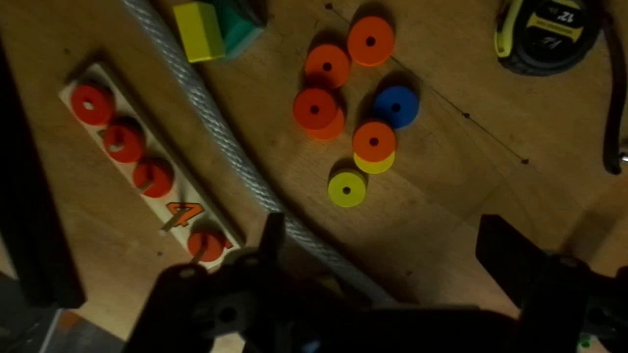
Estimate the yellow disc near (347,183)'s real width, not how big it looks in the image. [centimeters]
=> 3.4 cm
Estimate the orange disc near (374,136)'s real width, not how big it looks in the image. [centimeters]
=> 3.6 cm
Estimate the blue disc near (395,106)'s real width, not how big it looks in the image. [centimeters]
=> 3.7 cm
